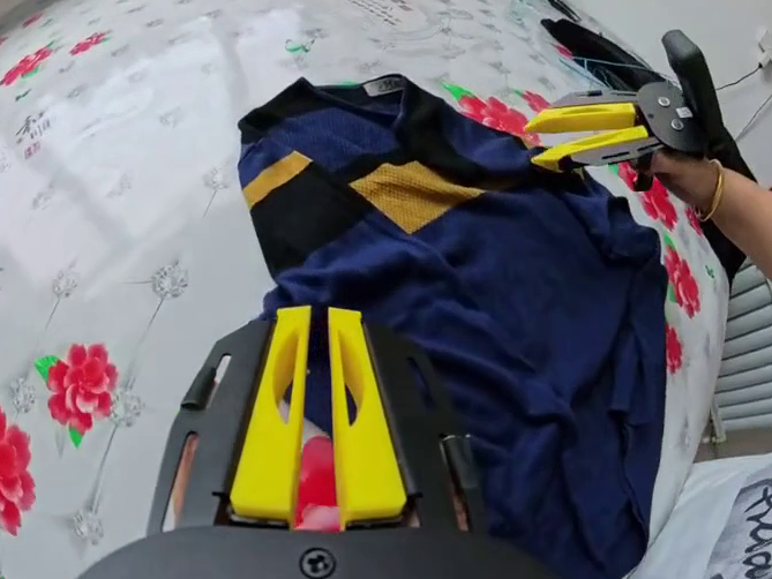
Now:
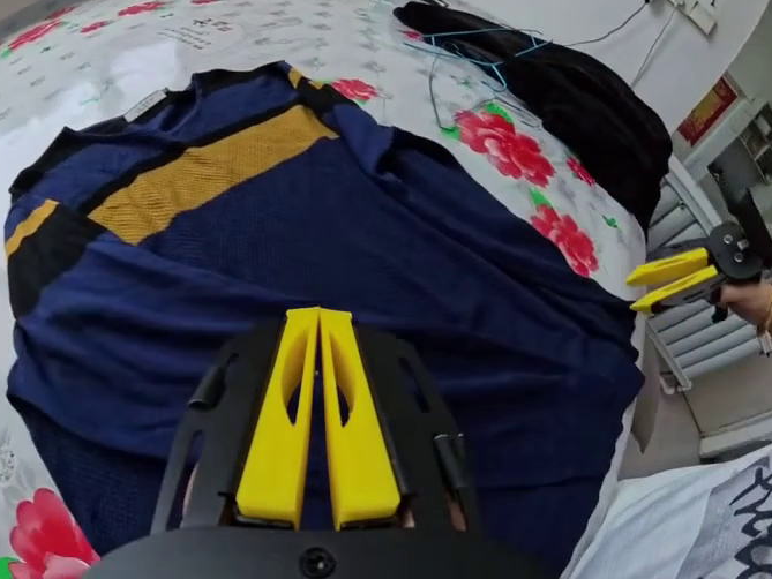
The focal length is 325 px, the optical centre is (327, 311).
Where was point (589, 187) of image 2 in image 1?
[698, 236]
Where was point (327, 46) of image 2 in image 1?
[503, 51]
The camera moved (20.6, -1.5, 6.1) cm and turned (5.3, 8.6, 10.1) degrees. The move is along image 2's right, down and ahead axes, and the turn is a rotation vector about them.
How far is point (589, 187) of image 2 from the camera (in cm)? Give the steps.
Match in image 1: (698, 236)
Lens distortion: too large to triangulate
Depth ≈ 49.8 cm
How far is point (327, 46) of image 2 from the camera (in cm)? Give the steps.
Match in image 1: (503, 51)
Lens distortion: too large to triangulate
Depth ≈ 55.2 cm
